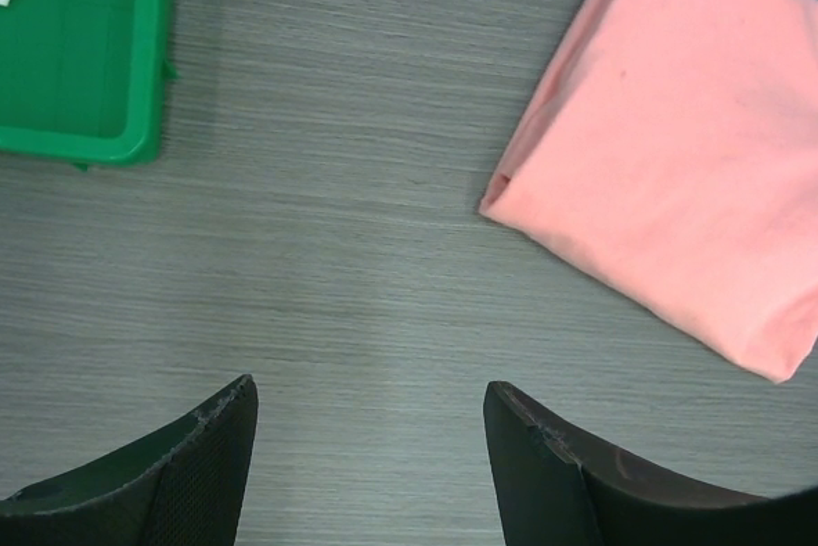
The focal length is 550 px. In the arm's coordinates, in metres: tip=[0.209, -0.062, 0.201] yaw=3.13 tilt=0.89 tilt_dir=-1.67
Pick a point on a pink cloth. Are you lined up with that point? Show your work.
Pink cloth: pixel (665, 162)
Where the gripper would land if lowered vertically: (346, 359)
Error right in the picture ≈ 0.194 m
Error up in the picture ≈ 0.120 m
Picture right, in the arm's axes = (cos(yaw), sin(yaw)) = (cos(3.13), sin(3.13)) = (-1.000, 0.012)
Picture up, in the arm's axes = (-sin(yaw), cos(yaw)) = (-0.012, -1.000)
Move = error right · picture right + error up · picture up = 0.194 · (-1.000, 0.012) + 0.120 · (-0.012, -1.000) = (-0.195, -0.118) m
Target = tip + move = (0.209, -0.062) + (-0.195, -0.118) = (0.014, -0.180) m
Length of the move = √((-0.195)² + (-0.118)²) = 0.228 m
Lined up (within 0.02 m)? 0.228 ≥ 0.02, so no
